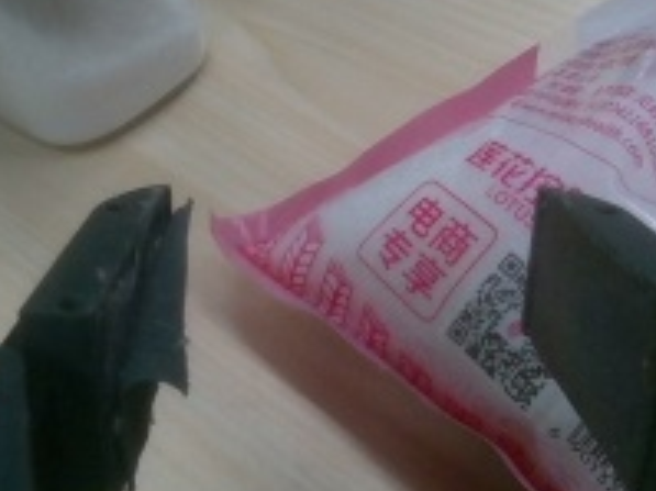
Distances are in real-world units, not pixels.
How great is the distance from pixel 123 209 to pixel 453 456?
108 mm

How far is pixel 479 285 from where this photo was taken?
0.14 m

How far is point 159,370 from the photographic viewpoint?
82 millimetres

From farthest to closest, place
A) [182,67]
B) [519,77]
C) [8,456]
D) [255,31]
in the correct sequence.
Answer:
[255,31] → [182,67] → [519,77] → [8,456]

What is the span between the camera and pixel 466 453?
0.17 metres

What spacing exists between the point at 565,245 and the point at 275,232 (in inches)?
3.91

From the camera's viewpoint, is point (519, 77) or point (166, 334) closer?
point (166, 334)

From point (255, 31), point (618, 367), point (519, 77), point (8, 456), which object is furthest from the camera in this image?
point (255, 31)

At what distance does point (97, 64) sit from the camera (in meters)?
0.20

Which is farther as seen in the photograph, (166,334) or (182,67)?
(182,67)

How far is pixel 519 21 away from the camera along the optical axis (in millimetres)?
262

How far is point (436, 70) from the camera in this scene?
9.68 inches

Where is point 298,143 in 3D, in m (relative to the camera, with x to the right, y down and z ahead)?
(-0.010, -0.033, 0.226)

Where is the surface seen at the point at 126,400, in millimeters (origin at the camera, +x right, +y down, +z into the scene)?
(-21, 16, 77)

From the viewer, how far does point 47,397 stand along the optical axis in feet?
0.23

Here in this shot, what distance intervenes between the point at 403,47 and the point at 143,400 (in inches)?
7.81

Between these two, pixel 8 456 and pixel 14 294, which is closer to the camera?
pixel 8 456

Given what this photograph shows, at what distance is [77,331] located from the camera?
6.8cm

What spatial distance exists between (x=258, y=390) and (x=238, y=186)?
6.6 cm

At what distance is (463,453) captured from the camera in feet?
0.55

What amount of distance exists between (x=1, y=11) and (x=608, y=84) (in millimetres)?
152

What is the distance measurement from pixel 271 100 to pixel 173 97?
0.111 feet

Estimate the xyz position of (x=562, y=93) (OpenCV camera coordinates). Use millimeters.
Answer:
(53, -35, 163)
